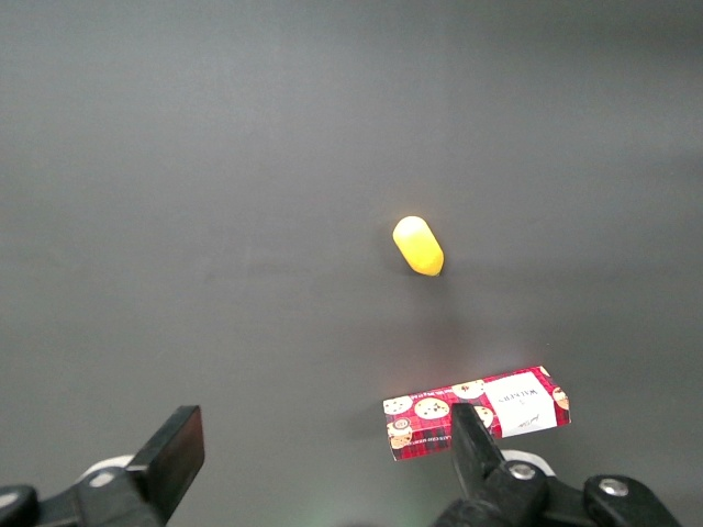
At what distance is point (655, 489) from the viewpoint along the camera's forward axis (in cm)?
70.0

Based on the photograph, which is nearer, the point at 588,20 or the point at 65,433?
the point at 588,20

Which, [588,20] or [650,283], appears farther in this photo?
[650,283]

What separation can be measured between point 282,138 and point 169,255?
0.729 feet

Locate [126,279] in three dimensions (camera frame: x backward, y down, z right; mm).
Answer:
(-589, 14, -317)

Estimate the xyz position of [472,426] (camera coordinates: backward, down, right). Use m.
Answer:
(-0.124, 0.046, 0.035)

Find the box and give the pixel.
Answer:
(482, 410)

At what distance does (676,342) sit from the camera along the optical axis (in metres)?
0.610

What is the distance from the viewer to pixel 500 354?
61.2 centimetres

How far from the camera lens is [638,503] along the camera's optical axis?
0.086 m

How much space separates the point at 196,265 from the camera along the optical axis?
0.586 m

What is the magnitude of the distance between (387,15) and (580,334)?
1.640ft

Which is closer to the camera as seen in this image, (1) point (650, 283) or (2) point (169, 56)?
(2) point (169, 56)

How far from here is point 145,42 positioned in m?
0.522

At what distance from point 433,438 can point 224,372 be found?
31.0 cm

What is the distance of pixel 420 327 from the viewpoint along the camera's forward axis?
0.604 metres

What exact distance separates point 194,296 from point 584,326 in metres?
0.554

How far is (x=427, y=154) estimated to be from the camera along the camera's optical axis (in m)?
0.552
